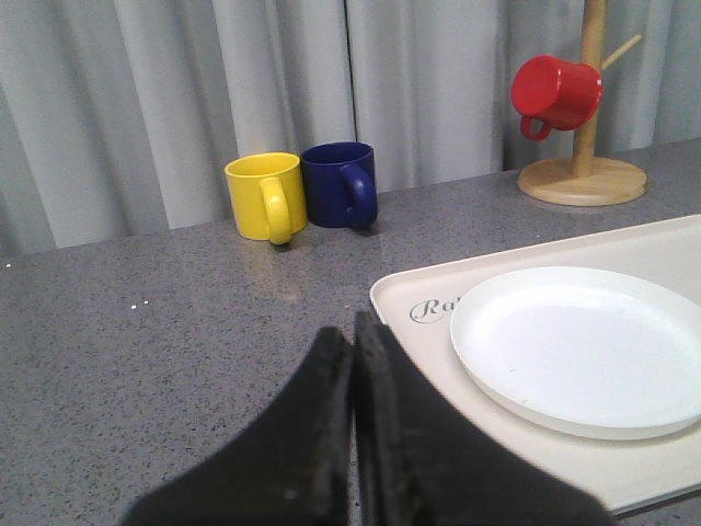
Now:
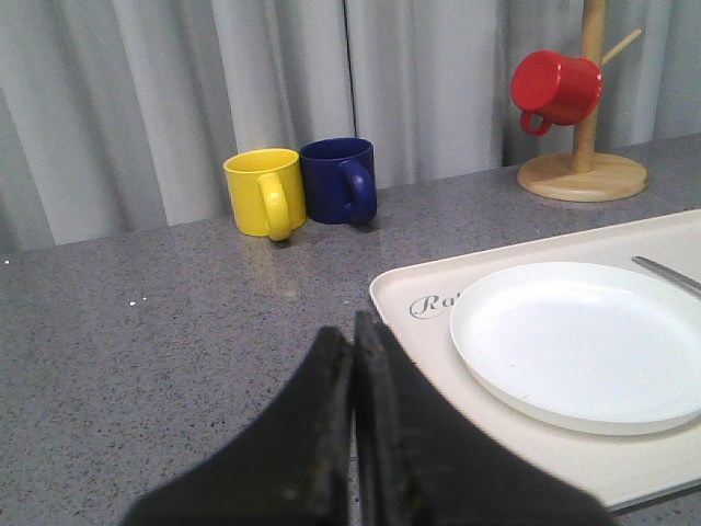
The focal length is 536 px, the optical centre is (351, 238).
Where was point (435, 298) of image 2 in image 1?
[435, 302]
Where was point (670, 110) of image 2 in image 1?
[670, 114]
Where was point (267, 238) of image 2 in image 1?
[268, 242]
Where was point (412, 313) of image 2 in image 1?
[412, 318]
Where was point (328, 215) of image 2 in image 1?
[328, 219]
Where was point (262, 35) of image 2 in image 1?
[263, 40]
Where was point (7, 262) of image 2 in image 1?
[8, 265]
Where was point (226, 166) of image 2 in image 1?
[227, 170]
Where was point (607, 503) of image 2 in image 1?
[609, 507]
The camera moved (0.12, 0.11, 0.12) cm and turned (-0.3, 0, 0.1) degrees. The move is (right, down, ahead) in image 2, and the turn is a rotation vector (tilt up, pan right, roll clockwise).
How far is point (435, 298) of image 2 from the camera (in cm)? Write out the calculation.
Match in image 1: (435, 302)
Lens distortion: small
With the camera's turn undone = (435, 302) rotated by (0.3, 0, -0.1) degrees = (435, 299)
Parallax in y = 299 - 298 = 1 px, too small to triangulate
Depth ~ 47.4 cm
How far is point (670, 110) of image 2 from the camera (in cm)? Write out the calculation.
Match in image 1: (670, 114)
Lens distortion: small
With the camera's turn undone = (670, 114) rotated by (0.3, 0, -0.1) degrees = (670, 110)
Parallax in x = 670 - 670 = 0 px, too small to triangulate
Depth ~ 79.0 cm
